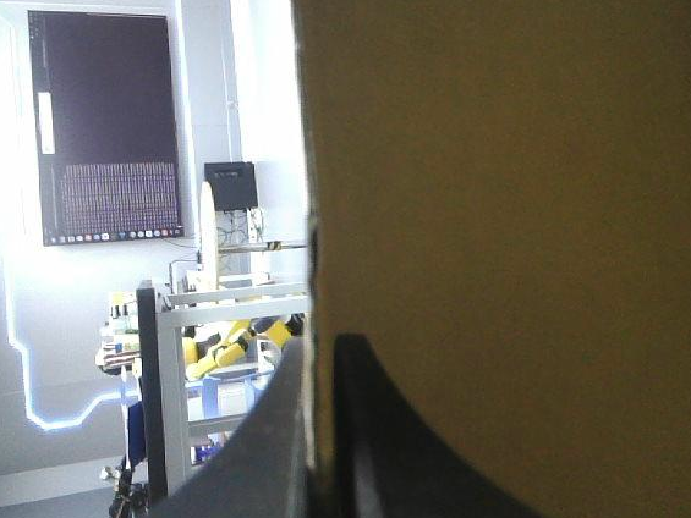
From the camera's viewpoint, the closer of point (18, 512) and point (308, 451) is point (308, 451).
By my estimate, point (144, 138) is 21 ft from the camera.
The distance between the lens and point (103, 391) is 22 ft.
The camera depth at point (21, 47) is 20 ft.
Measured from the camera, point (100, 425) is 22 ft away.
The photo places point (239, 199) at a depth of 22 ft.
As the crow flies, point (308, 451) to point (18, 512) is 23 ft.
